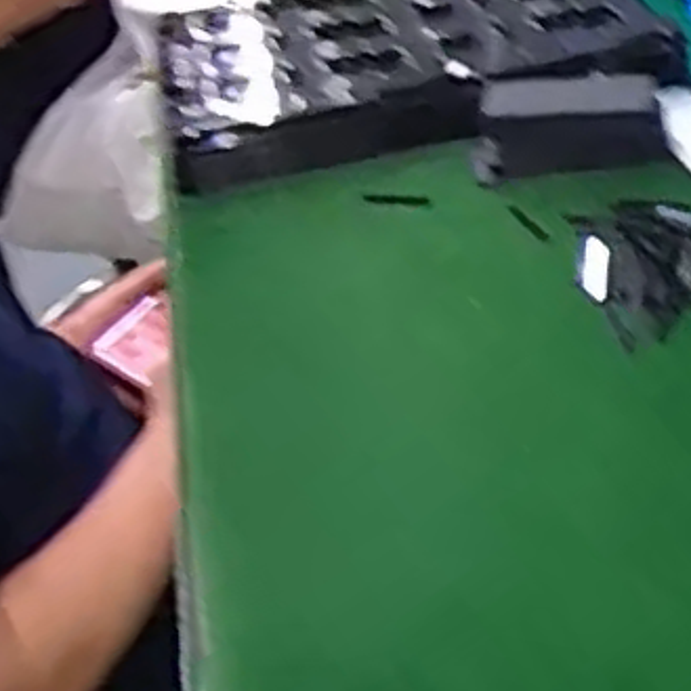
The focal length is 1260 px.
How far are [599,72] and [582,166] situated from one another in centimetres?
7.7

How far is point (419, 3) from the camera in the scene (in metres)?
0.910

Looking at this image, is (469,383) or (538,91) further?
(538,91)

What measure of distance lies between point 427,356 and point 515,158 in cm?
15.8

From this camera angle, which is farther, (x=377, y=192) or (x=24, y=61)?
(x=24, y=61)

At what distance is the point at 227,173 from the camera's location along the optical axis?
0.761 meters

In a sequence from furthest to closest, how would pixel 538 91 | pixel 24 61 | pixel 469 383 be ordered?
pixel 24 61, pixel 538 91, pixel 469 383

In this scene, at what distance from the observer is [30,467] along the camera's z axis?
2.210ft

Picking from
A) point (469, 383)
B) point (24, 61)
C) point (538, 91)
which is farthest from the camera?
point (24, 61)

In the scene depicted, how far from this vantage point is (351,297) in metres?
0.676

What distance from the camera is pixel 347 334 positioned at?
2.153 feet

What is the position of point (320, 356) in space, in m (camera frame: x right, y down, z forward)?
(-0.012, 0.005, 0.652)

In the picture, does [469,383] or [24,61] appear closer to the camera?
[469,383]

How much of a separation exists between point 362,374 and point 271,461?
0.061 metres

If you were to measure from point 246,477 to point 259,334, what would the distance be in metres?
0.093

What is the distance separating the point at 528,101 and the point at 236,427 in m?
0.260

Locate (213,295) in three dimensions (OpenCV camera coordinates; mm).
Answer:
(-70, -28, 702)

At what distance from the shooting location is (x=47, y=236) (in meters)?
1.485

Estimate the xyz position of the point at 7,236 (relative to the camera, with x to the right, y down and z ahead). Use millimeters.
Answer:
(-368, -123, 1449)

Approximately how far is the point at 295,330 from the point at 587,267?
0.506 feet

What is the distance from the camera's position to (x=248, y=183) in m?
0.760

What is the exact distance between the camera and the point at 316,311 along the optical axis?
675 mm

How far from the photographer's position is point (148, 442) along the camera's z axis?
0.741 meters
